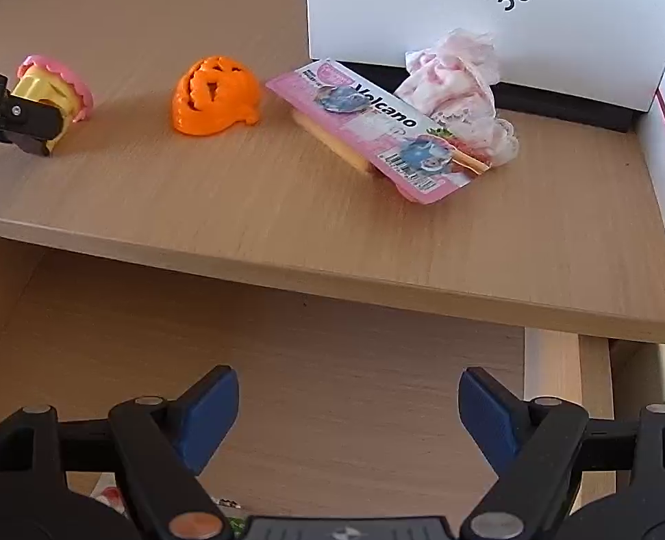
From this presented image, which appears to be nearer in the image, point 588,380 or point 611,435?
point 611,435

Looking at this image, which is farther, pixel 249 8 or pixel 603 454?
pixel 249 8

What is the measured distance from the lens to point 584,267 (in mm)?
206

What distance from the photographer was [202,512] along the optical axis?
61 mm

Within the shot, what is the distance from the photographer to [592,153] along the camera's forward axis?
250 millimetres

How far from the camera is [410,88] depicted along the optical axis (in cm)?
23.4

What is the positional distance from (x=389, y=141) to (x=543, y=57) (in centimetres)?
10.0

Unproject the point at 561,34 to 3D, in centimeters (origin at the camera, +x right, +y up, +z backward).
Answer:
(11.4, 11.7, -22.2)

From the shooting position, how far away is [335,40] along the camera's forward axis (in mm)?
254

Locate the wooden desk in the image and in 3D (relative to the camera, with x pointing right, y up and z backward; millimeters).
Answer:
[218,197], at (-55, 35, -246)

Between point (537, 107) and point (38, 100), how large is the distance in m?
0.28

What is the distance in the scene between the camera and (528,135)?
257 mm

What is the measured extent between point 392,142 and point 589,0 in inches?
4.87

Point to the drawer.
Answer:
[342, 341]

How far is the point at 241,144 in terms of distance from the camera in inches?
10.53

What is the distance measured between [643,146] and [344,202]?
172 millimetres

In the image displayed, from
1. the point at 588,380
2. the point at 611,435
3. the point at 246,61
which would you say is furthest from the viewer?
the point at 246,61

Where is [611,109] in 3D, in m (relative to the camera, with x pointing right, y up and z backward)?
(0.159, 0.091, -0.254)

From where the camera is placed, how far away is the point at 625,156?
0.25 metres
